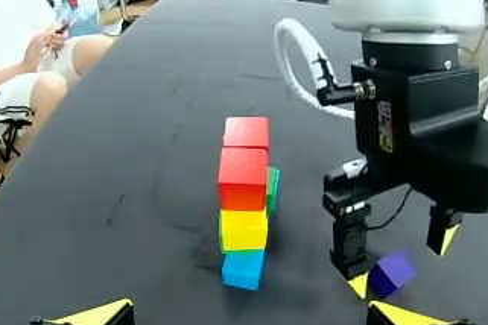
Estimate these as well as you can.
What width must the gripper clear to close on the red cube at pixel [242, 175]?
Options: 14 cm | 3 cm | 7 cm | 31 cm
3 cm
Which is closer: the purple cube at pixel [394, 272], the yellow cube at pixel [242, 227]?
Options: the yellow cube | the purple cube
the yellow cube
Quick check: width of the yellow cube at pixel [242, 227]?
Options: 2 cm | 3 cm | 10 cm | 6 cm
3 cm
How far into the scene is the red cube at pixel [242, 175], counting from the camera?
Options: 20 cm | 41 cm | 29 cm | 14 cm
20 cm
